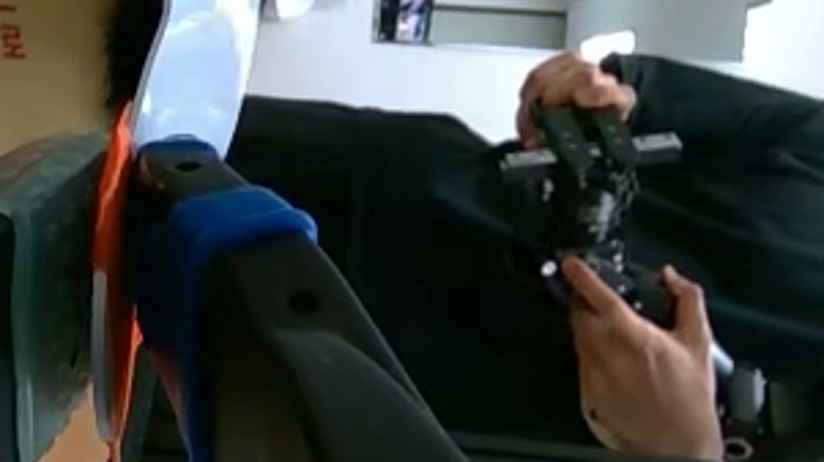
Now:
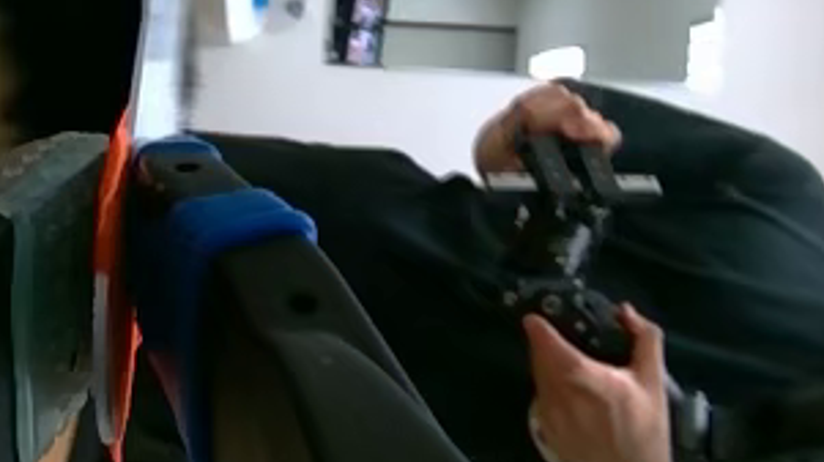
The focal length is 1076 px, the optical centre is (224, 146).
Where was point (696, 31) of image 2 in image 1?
[754, 13]
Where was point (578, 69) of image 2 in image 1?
[629, 49]
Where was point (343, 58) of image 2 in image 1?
[391, 38]
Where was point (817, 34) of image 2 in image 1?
out of view
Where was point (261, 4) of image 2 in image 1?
out of view
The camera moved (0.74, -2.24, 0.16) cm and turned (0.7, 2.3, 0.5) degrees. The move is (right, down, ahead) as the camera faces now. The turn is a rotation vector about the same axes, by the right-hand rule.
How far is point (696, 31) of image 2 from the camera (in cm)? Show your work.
Same point in image 1: (754, 13)
Lens distortion: small
Without the rotation = (754, 13) rotated by (-0.7, -2.3, -0.5) degrees = (700, 24)
Parallax in y = 24 - 31 = -7 px, too small to triangulate
Depth by eye ≈ 253.1 cm
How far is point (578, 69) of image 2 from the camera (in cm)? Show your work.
Same point in image 1: (629, 49)
Lens distortion: small
Without the rotation = (629, 49) rotated by (-0.7, -2.3, -0.5) degrees = (579, 60)
Parallax in y = 60 - 69 = -9 px, too small to triangulate
Depth by eye ≈ 264.2 cm
